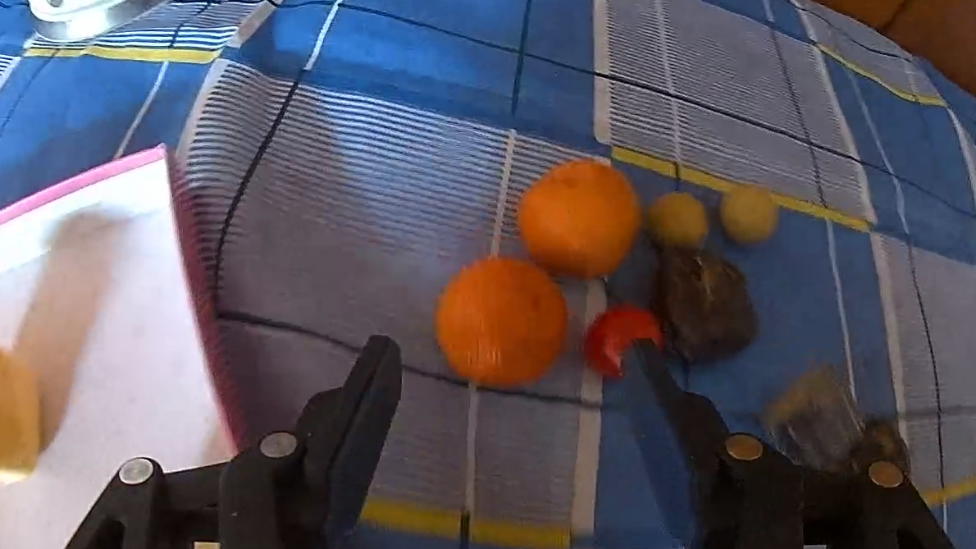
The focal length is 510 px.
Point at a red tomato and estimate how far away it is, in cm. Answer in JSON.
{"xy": [619, 325], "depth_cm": 15.7}
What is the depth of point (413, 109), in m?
0.204
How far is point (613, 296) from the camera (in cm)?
18.5
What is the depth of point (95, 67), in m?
0.185
